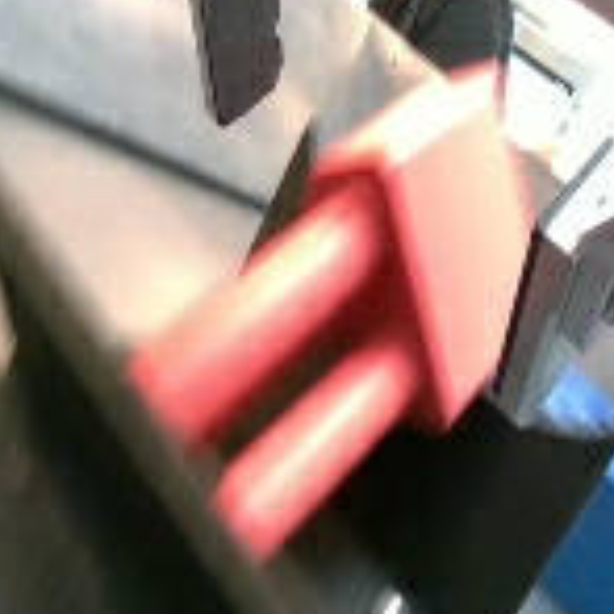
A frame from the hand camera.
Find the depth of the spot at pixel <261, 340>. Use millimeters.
126 mm.
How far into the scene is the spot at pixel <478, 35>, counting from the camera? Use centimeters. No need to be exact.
103 cm.
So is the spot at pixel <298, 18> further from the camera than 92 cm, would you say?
Nope.
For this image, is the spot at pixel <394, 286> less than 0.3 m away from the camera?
Yep.
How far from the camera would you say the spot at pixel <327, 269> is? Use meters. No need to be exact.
0.13 m.
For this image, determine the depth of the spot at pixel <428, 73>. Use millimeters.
681 mm.
